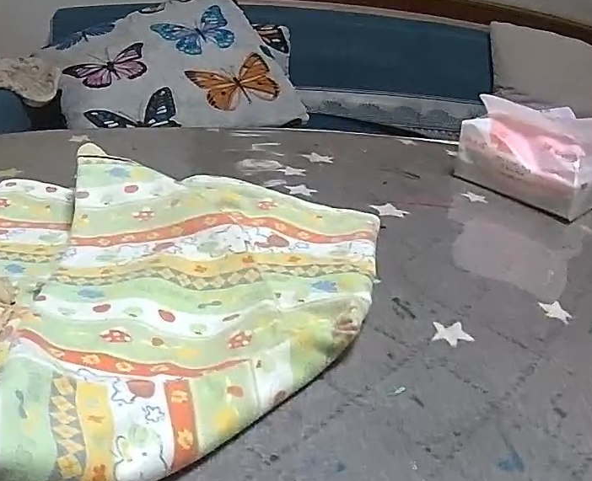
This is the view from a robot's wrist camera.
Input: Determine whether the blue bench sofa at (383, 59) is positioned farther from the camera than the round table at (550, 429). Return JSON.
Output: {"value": true}
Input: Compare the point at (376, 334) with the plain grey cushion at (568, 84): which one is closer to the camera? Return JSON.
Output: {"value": "point at (376, 334)"}
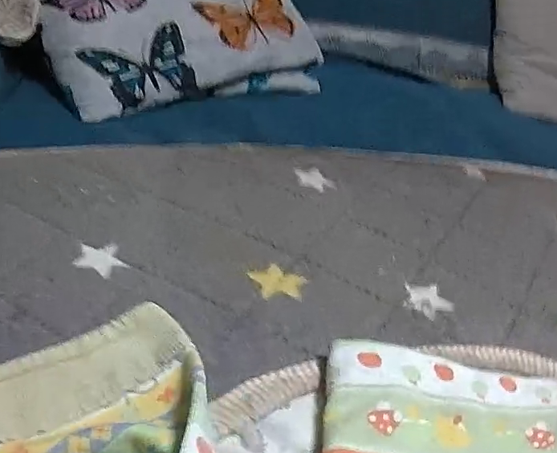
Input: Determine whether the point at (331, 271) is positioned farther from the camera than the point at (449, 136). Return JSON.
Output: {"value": false}
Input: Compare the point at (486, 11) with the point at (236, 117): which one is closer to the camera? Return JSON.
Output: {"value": "point at (236, 117)"}
